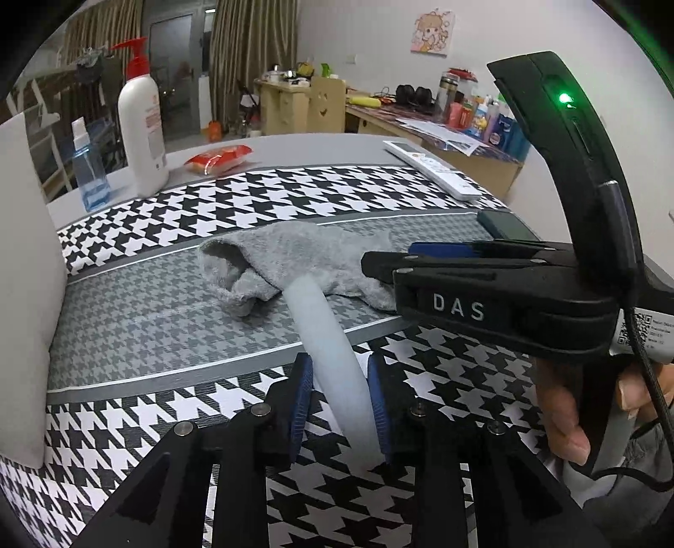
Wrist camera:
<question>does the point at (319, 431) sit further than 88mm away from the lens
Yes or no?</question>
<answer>Yes</answer>
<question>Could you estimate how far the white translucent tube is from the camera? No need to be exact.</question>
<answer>134mm</answer>
